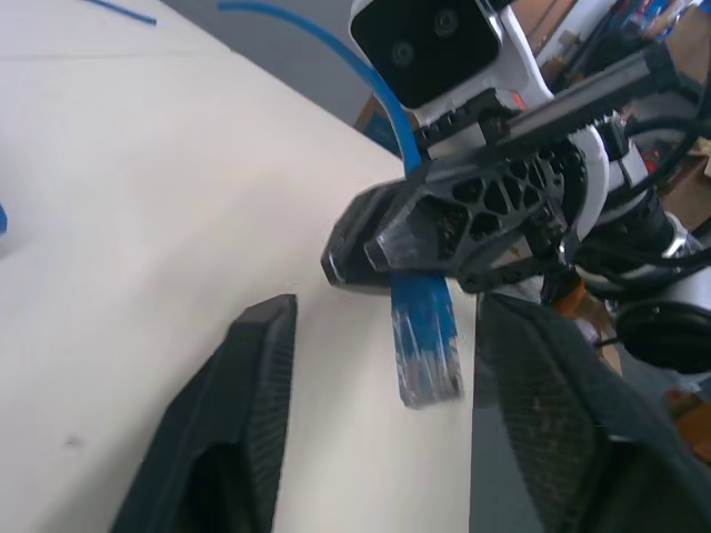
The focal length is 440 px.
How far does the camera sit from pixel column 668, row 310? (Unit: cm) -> 24 centimetres
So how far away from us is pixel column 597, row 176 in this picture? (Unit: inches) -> 6 inches
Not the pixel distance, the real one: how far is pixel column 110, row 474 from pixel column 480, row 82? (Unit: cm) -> 19 centimetres
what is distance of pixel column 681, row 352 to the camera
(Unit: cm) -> 25 centimetres
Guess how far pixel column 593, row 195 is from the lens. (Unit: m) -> 0.15 metres
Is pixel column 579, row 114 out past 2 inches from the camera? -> Yes
